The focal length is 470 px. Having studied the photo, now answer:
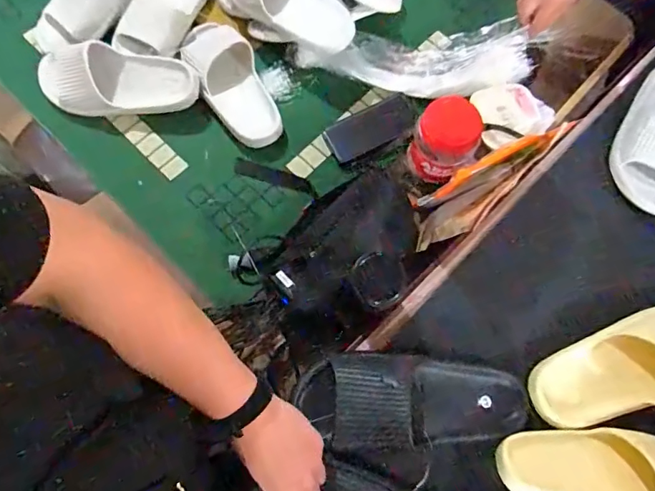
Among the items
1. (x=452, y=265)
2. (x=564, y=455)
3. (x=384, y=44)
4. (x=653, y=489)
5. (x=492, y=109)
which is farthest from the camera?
(x=384, y=44)

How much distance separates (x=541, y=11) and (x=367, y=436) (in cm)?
72.1

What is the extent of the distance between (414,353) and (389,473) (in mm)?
134

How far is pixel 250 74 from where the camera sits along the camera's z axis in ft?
2.57

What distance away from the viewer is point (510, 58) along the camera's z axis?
0.82m

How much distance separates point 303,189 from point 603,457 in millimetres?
530

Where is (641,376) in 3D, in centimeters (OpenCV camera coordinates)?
(36.4, 15.2, 55.0)

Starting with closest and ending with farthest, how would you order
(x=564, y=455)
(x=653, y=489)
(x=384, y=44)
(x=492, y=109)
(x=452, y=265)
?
1. (x=653, y=489)
2. (x=564, y=455)
3. (x=452, y=265)
4. (x=492, y=109)
5. (x=384, y=44)

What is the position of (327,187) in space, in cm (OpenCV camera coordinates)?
(0.0, -9.4, 76.7)

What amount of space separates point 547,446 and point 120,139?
768mm

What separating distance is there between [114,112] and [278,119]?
0.875 feet

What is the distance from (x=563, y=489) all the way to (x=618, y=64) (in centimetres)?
70.8

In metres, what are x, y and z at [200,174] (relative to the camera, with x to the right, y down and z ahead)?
(-0.208, -0.116, 0.770)

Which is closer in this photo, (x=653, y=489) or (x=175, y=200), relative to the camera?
(x=653, y=489)

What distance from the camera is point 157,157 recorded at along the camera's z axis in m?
0.78

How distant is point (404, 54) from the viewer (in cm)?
82.6

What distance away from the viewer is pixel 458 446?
0.53 m

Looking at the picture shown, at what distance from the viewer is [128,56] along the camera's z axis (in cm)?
76.2

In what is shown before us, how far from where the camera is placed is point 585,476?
49.9cm

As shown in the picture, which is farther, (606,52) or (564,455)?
(606,52)

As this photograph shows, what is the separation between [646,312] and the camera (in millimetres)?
598

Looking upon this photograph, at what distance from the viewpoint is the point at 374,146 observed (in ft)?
2.55
